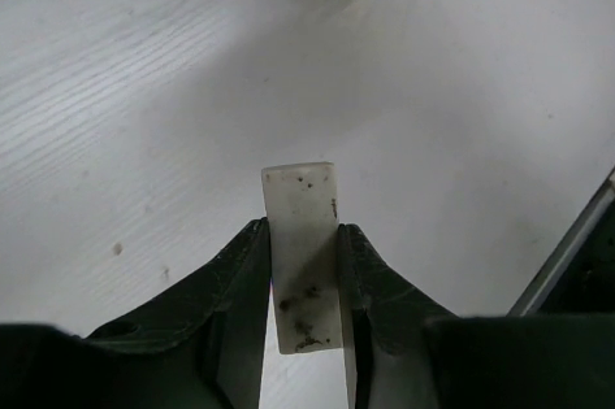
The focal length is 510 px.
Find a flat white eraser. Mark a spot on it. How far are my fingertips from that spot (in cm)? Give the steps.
Where the fingertips would meet: at (302, 233), depth ≈ 14.9 cm
Flat white eraser: at (299, 199), depth ≈ 14.1 cm
Ahead = object depth - fingertip depth = 14.1 - 14.9 = -0.8 cm
Right of the fingertips ≈ 0.0 cm
Down from the fingertips ≈ -1.0 cm
Straight-line distance = sqrt(ahead^2 + right^2 + down^2) = sqrt((-0.8)^2 + 0.0^2 + (-1.0)^2) = 1.3 cm
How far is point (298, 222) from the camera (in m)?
0.140
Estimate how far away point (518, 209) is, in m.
0.402
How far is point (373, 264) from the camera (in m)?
0.107
